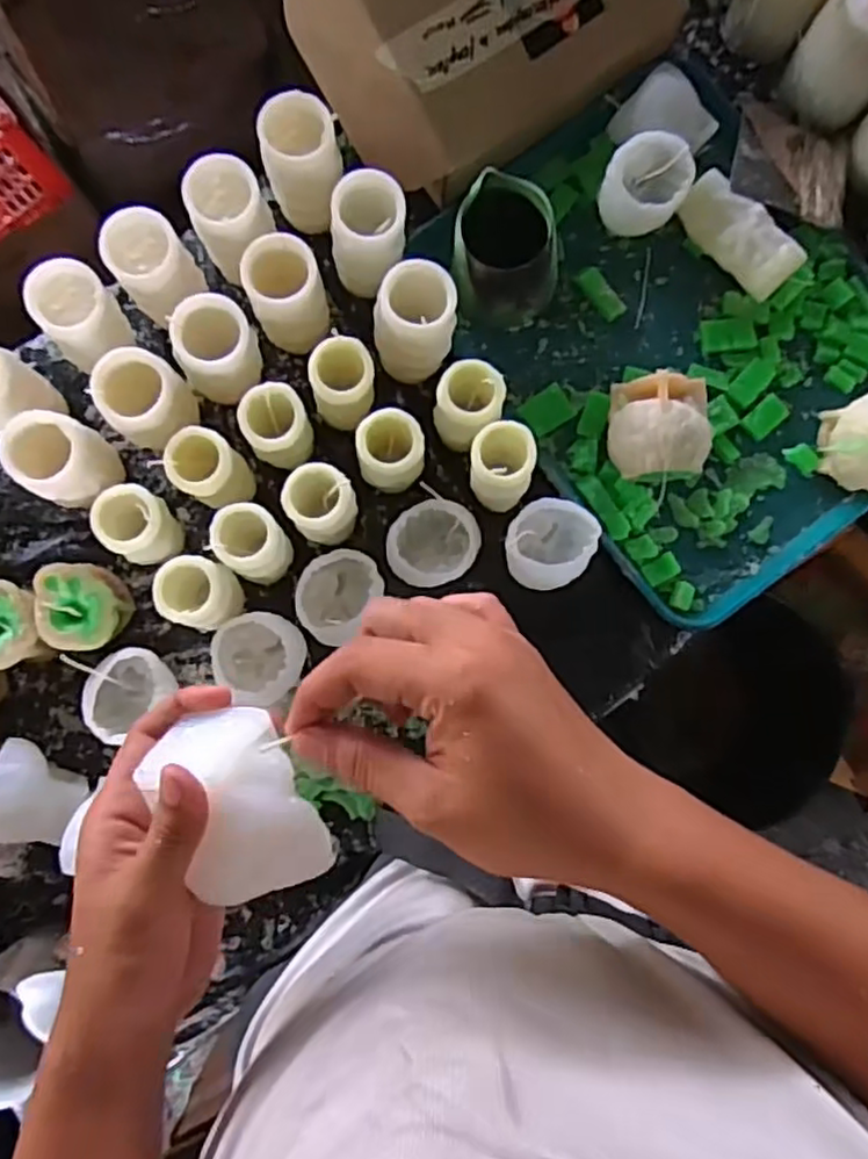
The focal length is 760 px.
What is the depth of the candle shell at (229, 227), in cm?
62.6
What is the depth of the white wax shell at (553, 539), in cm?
64.6
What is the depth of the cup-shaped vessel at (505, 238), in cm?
63.6
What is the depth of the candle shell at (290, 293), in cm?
61.9
